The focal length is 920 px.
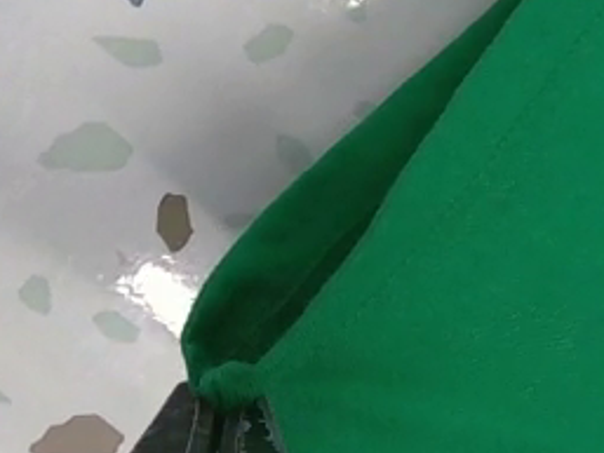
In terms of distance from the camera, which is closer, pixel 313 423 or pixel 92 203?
pixel 92 203

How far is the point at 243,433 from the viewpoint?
118mm

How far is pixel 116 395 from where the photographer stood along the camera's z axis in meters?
0.223

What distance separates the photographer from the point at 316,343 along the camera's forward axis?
0.754ft

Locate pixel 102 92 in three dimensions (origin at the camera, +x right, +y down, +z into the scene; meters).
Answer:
(-0.044, -0.030, 0.203)

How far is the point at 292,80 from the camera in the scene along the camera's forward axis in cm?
20.9

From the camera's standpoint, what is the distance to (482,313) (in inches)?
9.24

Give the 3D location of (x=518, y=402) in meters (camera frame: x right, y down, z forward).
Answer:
(0.057, 0.047, 0.244)

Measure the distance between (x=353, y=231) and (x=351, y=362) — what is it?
0.121ft

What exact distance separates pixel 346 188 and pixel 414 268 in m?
0.029

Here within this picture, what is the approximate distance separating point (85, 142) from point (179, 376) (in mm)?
62

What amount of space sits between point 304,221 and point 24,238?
6.4 cm

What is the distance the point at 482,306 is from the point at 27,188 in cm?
11.5

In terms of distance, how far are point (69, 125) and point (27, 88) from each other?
1.2cm

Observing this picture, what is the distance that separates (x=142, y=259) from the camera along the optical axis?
0.215 meters

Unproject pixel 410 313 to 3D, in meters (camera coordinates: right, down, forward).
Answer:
(0.027, 0.022, 0.232)

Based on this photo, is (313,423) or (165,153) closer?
(165,153)

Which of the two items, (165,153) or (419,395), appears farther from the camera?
(419,395)

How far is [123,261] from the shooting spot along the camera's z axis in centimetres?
21.4

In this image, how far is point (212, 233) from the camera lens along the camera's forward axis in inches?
8.52

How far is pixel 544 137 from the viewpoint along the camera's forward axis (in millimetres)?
224
